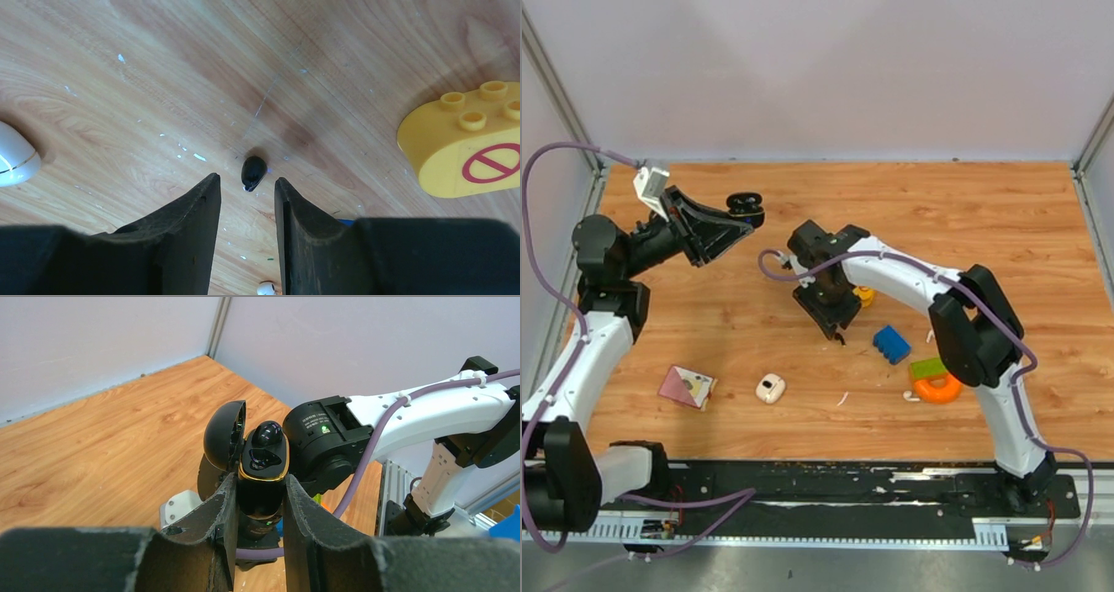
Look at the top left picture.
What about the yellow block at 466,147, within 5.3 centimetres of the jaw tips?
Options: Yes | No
No
